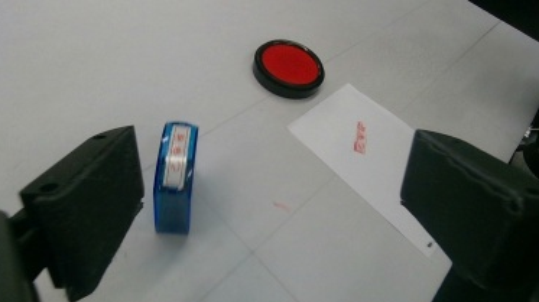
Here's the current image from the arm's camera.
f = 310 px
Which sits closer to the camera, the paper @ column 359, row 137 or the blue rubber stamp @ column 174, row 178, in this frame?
The blue rubber stamp.

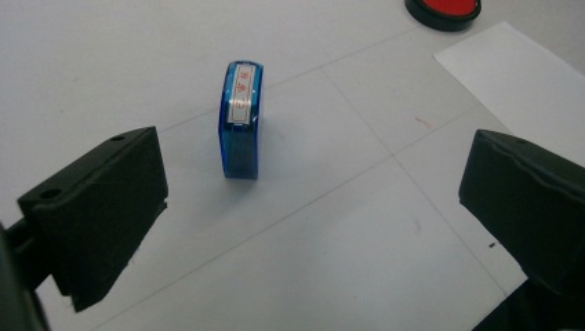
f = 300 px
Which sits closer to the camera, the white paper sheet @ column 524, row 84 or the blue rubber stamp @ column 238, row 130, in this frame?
The blue rubber stamp.

